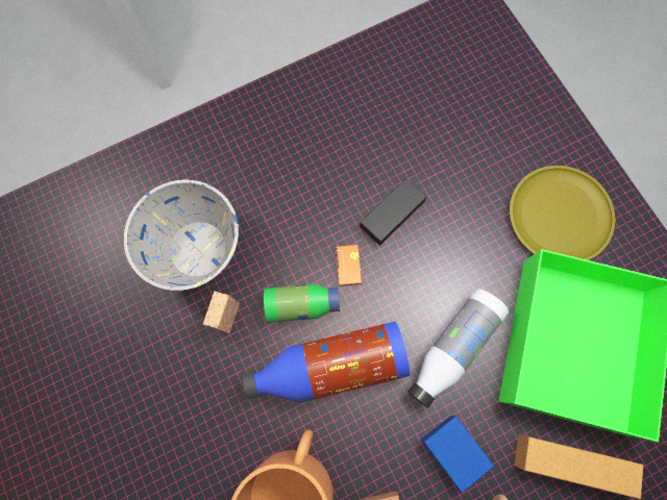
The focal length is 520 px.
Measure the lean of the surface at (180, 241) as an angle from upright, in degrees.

about 90°

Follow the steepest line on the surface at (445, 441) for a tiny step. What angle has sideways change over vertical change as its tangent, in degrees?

about 90°

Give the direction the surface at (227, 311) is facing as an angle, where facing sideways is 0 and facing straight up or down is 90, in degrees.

about 1°

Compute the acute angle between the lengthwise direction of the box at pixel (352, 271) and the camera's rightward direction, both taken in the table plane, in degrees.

about 85°

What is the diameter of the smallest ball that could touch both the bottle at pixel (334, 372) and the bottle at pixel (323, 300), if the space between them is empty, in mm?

about 28 mm

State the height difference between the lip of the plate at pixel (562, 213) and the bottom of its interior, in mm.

about 9 mm

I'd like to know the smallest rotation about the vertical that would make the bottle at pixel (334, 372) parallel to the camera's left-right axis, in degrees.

about 13°

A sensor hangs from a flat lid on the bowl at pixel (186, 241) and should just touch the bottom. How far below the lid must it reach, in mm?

about 72 mm

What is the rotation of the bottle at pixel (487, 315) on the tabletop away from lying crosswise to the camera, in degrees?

about 51°

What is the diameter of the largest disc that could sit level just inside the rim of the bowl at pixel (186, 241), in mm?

about 129 mm

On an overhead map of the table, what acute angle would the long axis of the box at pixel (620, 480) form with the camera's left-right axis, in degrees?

about 13°

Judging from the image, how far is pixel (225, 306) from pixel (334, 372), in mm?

about 147 mm

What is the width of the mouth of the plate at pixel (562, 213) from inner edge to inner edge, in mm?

about 128 mm

